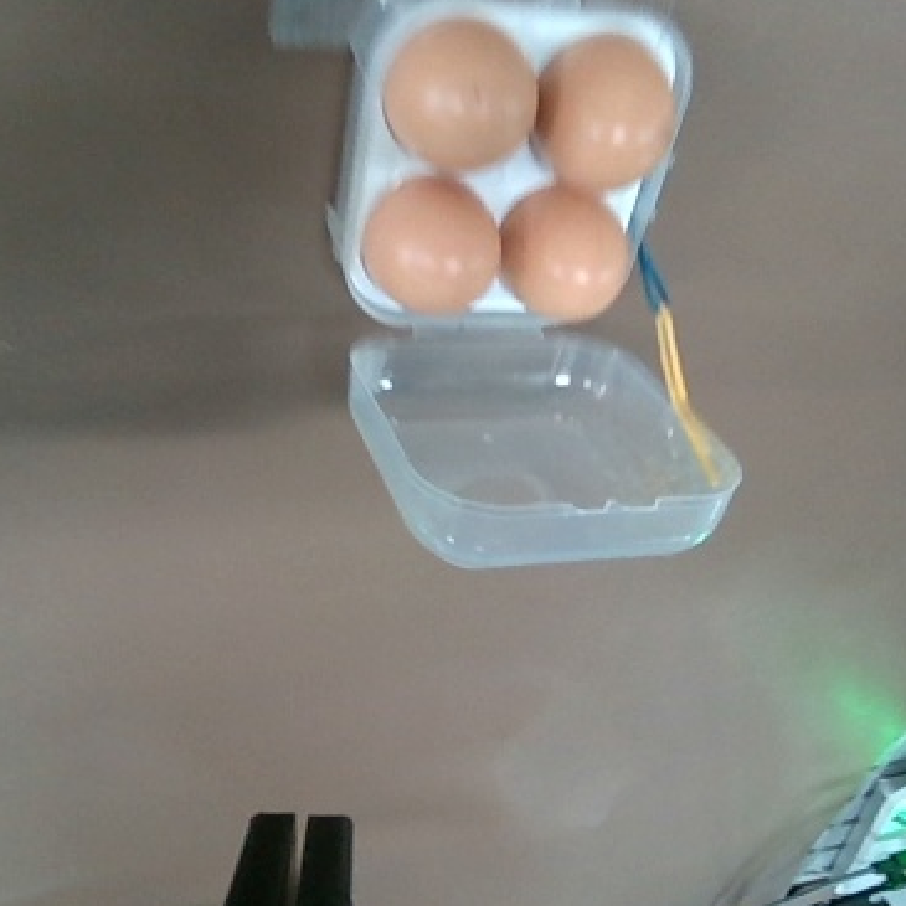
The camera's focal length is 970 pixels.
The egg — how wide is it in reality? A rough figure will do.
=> 0.04 meters
